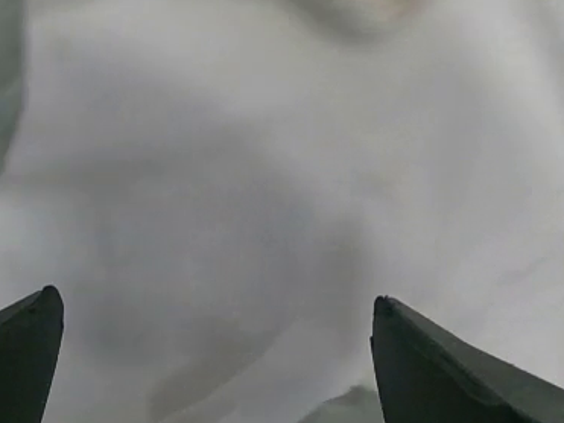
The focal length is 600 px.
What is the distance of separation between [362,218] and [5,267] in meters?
0.125

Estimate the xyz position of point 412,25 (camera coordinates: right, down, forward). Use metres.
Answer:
(0.044, -0.063, 0.206)

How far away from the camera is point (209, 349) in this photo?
0.712ft

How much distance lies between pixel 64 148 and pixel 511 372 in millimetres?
142

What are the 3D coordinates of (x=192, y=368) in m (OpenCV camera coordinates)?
(-0.033, 0.059, 0.217)

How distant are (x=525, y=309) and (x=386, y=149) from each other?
97 millimetres

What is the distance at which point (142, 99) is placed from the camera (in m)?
0.186

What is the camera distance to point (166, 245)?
20.1 centimetres

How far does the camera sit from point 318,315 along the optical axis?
22.7 cm

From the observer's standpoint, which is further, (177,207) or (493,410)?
(177,207)

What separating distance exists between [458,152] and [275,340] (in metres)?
0.097

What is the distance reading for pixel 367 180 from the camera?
0.713ft

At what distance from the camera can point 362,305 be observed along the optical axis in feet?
0.755

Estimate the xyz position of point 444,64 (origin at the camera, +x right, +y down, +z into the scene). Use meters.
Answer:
(0.056, -0.051, 0.214)

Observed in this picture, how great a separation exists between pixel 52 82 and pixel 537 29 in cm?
16.9

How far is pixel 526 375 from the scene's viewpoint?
0.322 feet

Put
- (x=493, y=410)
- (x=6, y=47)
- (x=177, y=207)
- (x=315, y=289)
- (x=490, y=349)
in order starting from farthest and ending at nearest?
(x=490, y=349), (x=315, y=289), (x=177, y=207), (x=6, y=47), (x=493, y=410)

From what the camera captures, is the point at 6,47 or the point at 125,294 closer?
the point at 6,47

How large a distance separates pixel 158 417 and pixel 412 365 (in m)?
0.134

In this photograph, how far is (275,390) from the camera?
0.757 ft

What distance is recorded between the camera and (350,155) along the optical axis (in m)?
0.213

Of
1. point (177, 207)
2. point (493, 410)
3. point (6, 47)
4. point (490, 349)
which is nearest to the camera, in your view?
point (493, 410)

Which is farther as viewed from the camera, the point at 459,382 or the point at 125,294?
the point at 125,294
